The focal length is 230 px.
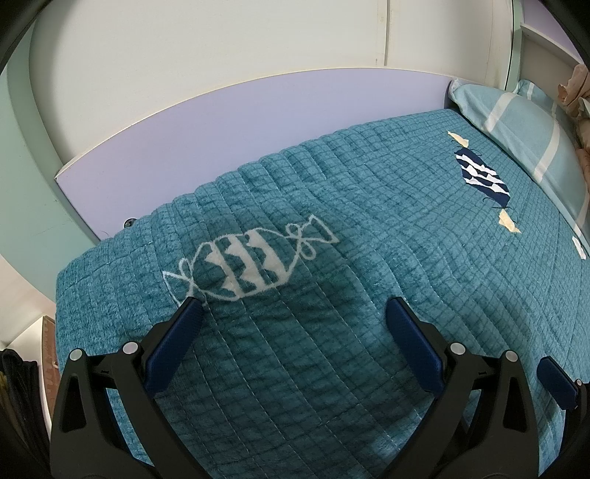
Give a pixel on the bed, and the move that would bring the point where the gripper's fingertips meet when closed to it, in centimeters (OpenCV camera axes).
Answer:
(368, 206), offset (4.3, -5.3, -0.4)

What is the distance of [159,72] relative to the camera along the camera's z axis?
0.087m

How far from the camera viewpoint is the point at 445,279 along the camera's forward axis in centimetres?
10.0

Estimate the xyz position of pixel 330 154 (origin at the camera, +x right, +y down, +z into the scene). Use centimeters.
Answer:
(2.4, -5.7, 14.7)

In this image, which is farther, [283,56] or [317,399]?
[283,56]

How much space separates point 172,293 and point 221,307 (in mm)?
24

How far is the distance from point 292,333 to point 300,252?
36 mm

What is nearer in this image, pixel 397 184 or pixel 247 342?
pixel 247 342

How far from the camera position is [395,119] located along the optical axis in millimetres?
179

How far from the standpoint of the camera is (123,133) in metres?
0.086

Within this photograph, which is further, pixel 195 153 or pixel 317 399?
pixel 195 153

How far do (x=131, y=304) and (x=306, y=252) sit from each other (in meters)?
0.088

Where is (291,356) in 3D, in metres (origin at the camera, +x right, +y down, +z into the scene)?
(-0.002, 0.046, 0.080)

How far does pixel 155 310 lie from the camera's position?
0.273ft

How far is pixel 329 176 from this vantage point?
0.470 feet

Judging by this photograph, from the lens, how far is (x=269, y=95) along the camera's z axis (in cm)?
11.8

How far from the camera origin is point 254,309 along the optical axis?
0.292 ft
